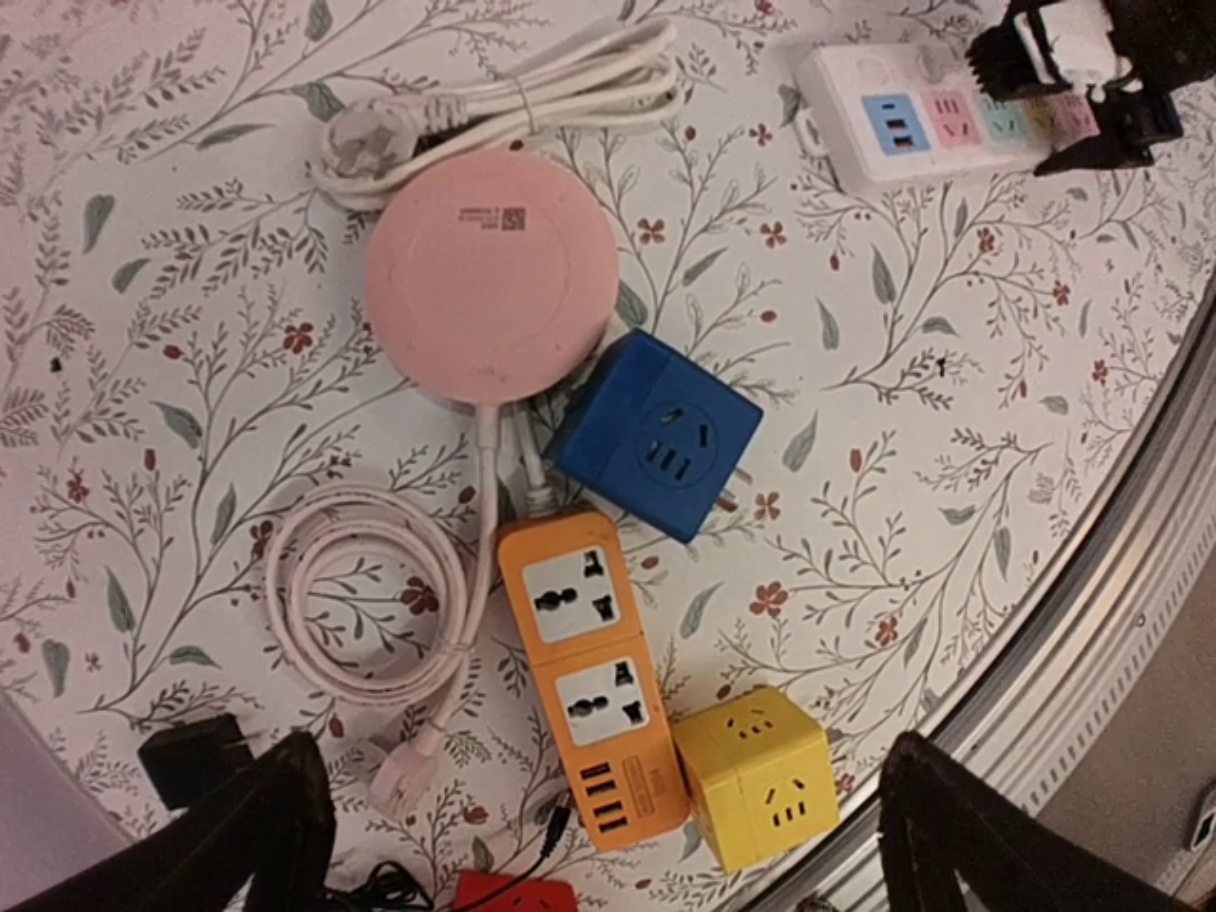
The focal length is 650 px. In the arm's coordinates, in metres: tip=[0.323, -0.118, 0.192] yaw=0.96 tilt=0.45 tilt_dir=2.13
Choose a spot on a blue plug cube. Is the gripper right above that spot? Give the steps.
Blue plug cube: at (656, 432)
Where the gripper would land: (528, 572)
Offset right in the image ≈ 0.043 m
Offset up in the image ≈ 0.055 m
Image right, in the arm's axes = (cos(yaw), sin(yaw)) = (cos(0.96), sin(0.96)) = (0.574, 0.819)
Image up, in the arm's axes = (-sin(yaw), cos(yaw)) = (-0.819, 0.574)
Move = offset right × image right + offset up × image up = 0.043 × (0.574, 0.819) + 0.055 × (-0.819, 0.574) = (-0.020, 0.067) m
Goal = tip + move = (0.323, -0.118) + (-0.020, 0.067) = (0.303, -0.051) m
Length of the move = √((-0.020)² + 0.067²) = 0.070 m
Lined up (within 0.02 m)? 0.070 ≥ 0.02, so no
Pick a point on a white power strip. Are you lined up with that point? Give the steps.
White power strip: at (901, 113)
Where the gripper would land: (528, 572)
Offset right in the image ≈ 0.192 m
Offset up in the image ≈ 0.226 m
Image right, in the arm's axes = (cos(yaw), sin(yaw)) = (cos(0.96), sin(0.96)) = (0.574, 0.819)
Image up, in the arm's axes = (-sin(yaw), cos(yaw)) = (-0.819, 0.574)
Move = offset right × image right + offset up × image up = 0.192 × (0.574, 0.819) + 0.226 × (-0.819, 0.574) = (-0.075, 0.287) m
Goal = tip + move = (0.323, -0.118) + (-0.075, 0.287) = (0.248, 0.169) m
Length of the move = √((-0.075)² + 0.287²) = 0.297 m
Lined up (within 0.02 m)? 0.297 ≥ 0.02, so no
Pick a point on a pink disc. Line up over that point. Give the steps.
Pink disc: at (491, 257)
Where the gripper would land: (528, 572)
Offset right in the image ≈ -0.015 m
Offset up in the image ≈ 0.121 m
Image right, in the arm's axes = (cos(yaw), sin(yaw)) = (cos(0.96), sin(0.96)) = (0.574, 0.819)
Image up, in the arm's axes = (-sin(yaw), cos(yaw)) = (-0.819, 0.574)
Move = offset right × image right + offset up × image up = -0.015 × (0.574, 0.819) + 0.121 × (-0.819, 0.574) = (-0.108, 0.057) m
Goal = tip + move = (0.323, -0.118) + (-0.108, 0.057) = (0.215, -0.061) m
Length of the move = √((-0.108)² + 0.057²) = 0.122 m
Lined up to begin with (within 0.02 m)? 0.122 ≥ 0.02, so no
